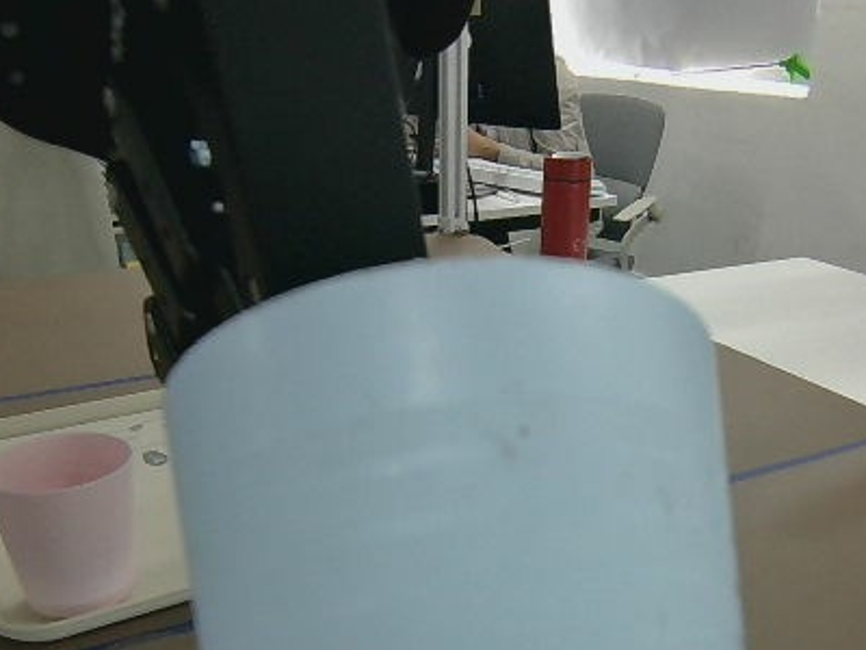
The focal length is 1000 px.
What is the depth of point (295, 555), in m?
0.104
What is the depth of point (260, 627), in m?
0.107
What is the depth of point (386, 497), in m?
0.100
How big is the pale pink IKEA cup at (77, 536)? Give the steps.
Actual span ≈ 10.1 cm
Endpoints: (47, 436), (98, 607)
Span in the image = √((98 − 47)² + (607 − 436)²) = 178 px
